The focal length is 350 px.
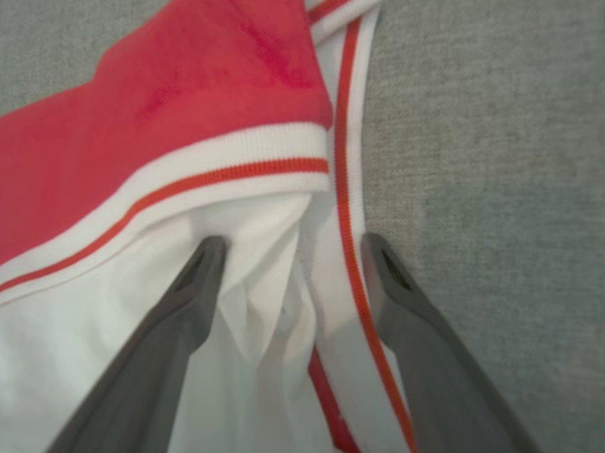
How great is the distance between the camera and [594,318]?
0.283ft

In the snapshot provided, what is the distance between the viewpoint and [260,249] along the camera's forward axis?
100 mm

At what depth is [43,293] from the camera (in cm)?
13.6

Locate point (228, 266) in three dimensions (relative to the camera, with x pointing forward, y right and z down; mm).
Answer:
(102, -22, 12)

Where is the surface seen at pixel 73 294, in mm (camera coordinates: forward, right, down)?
(129, -90, 27)

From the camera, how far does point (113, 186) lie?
118 millimetres

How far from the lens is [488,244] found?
0.301 feet

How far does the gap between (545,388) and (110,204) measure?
143 mm

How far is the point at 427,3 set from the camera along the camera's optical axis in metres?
0.09

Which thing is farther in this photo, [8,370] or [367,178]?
[8,370]

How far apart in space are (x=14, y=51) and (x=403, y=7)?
0.17m

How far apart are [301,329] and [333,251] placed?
0.03 metres

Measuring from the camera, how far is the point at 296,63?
9.2 cm

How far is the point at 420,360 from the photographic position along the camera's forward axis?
7.3cm

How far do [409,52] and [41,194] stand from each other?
5.97 inches

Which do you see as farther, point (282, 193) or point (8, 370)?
point (8, 370)

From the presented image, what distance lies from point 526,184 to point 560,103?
21mm

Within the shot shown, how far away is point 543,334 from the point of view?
0.294 feet

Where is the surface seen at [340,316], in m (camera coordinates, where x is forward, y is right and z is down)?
(0.104, 0.011, 0.027)
